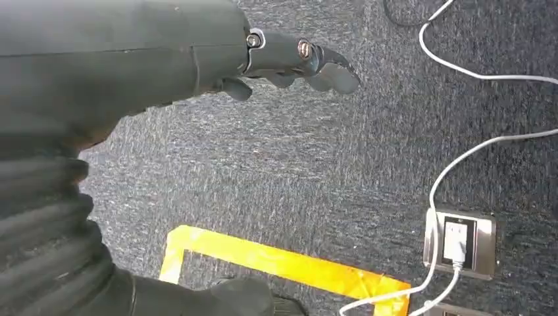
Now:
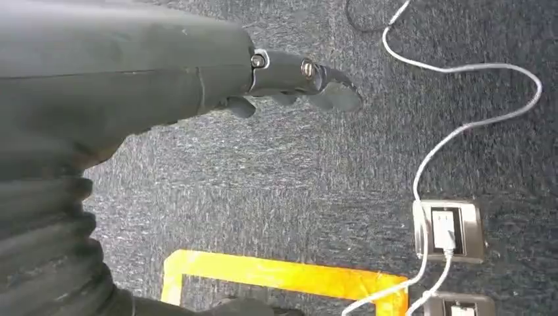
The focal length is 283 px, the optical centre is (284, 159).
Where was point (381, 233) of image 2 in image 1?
[390, 236]
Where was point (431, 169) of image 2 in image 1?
[451, 178]
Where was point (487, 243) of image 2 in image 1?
[498, 261]
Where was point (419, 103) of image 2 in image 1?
[448, 108]
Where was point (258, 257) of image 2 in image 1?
[262, 243]
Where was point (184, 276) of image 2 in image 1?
[186, 251]
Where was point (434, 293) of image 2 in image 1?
[437, 304]
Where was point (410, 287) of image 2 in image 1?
[412, 294]
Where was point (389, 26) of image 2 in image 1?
[428, 22]
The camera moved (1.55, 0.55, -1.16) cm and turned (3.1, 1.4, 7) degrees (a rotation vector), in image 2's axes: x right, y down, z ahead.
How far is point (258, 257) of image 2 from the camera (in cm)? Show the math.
In image 1: (262, 243)
Lens distortion: small
With the camera's turn undone = (262, 243) rotated by (-3.1, -1.4, -7) degrees = (266, 263)
Shift in x = 266 - 258 = 8 px, too small to triangulate
Estimated depth ~ 51.7 cm
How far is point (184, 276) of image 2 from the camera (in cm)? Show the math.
In image 1: (186, 251)
Lens distortion: small
With the camera's turn undone = (186, 251) rotated by (-3.1, -1.4, -7) degrees = (189, 281)
Shift in x = 189 - 184 = 5 px, too small to triangulate
Estimated depth ~ 56.5 cm
